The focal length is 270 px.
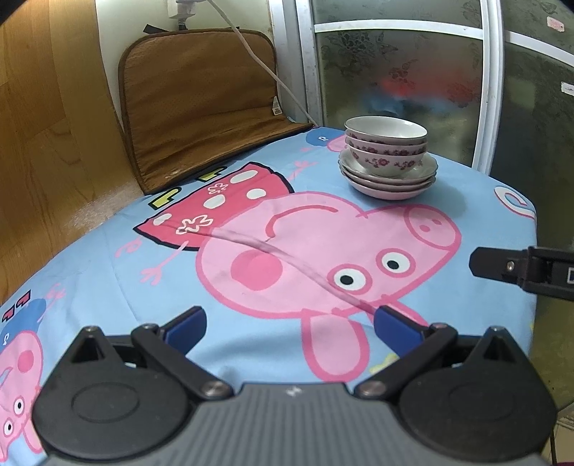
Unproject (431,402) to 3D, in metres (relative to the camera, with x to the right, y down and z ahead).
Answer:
(0.032, 0.037, 0.049)

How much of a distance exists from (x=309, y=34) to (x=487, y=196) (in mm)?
543

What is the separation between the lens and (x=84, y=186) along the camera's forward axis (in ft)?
1.165

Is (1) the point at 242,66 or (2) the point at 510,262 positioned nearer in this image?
(2) the point at 510,262

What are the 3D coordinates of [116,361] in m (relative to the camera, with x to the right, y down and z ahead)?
(-0.055, 0.036, 0.064)

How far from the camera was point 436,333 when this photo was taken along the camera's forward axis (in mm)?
84

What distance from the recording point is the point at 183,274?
8.89 inches

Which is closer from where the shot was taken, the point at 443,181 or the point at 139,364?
the point at 139,364

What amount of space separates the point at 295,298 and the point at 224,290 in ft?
0.189

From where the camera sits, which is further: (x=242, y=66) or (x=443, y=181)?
(x=242, y=66)

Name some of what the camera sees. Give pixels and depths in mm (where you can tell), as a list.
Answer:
- blue cartoon-pig cloth [250,251]: 238 mm
- frosted glass door [394,72]
- white cable [265,68]
- brown cushion [201,104]: 451 mm

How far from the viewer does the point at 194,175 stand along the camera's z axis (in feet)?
1.374

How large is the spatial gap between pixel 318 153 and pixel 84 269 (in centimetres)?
37.3

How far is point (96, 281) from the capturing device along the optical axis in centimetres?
23.3

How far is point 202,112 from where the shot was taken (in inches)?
18.12

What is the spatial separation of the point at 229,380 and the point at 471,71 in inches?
23.11

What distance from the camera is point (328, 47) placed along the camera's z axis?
0.504 m

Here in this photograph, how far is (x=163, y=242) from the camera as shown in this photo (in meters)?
0.272
